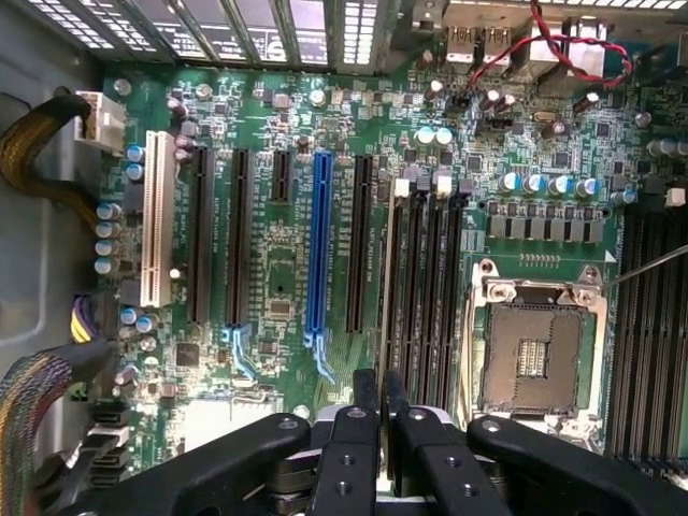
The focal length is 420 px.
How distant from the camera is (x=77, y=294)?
0.195m

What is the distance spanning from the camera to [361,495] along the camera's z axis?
0.245ft

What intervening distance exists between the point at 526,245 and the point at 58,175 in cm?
23.3

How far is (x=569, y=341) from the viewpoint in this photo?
222mm

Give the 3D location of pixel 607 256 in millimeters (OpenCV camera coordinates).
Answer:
(140, -4, 222)

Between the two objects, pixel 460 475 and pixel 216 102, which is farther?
pixel 216 102

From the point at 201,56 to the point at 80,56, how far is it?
0.058 meters

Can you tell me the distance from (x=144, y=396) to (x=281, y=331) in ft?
0.262

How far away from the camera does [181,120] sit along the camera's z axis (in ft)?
0.702

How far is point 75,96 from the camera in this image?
0.165 m

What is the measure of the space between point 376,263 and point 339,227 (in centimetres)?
2.7

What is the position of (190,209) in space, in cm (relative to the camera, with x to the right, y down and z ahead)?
(-7.5, -2.7, 20.9)

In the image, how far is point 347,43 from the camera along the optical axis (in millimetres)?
182

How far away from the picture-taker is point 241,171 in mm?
208

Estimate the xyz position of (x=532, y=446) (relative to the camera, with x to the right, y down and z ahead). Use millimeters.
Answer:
(42, 41, 93)

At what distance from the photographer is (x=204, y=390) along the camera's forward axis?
22.2cm

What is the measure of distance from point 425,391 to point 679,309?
14.3 centimetres

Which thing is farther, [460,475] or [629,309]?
[629,309]

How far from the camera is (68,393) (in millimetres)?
193

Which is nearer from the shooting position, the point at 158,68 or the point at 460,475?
the point at 460,475

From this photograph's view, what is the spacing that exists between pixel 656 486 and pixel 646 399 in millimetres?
185
